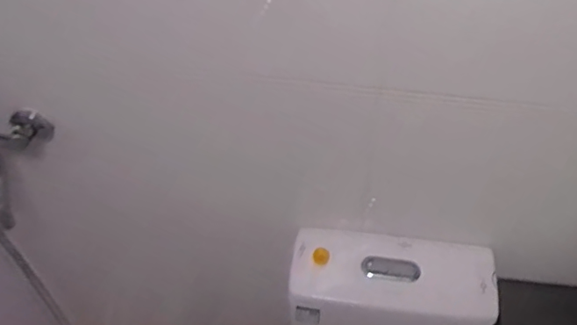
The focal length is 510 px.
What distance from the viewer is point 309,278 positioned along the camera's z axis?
975mm

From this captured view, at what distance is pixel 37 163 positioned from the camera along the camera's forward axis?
945 mm

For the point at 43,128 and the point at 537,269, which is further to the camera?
the point at 537,269

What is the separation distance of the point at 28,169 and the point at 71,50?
0.713ft

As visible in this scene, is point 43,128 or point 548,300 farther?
point 548,300

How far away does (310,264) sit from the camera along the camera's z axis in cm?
97.9

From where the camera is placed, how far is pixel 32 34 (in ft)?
2.820

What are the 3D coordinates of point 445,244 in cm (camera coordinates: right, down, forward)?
(31.0, 15.7, 99.5)

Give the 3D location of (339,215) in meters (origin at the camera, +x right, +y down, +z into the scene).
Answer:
(0.109, 0.103, 1.041)

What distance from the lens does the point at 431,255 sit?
988mm

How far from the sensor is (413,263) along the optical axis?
3.123ft

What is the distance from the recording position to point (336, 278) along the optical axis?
97.9cm

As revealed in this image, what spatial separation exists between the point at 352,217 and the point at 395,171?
0.594 feet

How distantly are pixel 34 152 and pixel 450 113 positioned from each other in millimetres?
698

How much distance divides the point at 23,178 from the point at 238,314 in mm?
811

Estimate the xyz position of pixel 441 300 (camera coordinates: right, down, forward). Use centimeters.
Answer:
(28.9, 25.3, 96.0)

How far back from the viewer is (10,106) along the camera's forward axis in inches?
34.27

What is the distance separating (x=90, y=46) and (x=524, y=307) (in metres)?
0.974

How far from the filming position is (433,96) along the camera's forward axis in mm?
707

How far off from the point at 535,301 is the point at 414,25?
2.325ft
